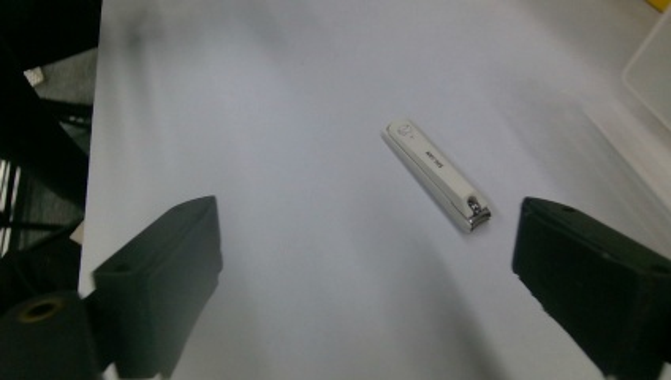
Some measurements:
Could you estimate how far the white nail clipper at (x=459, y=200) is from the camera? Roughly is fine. 15 centimetres
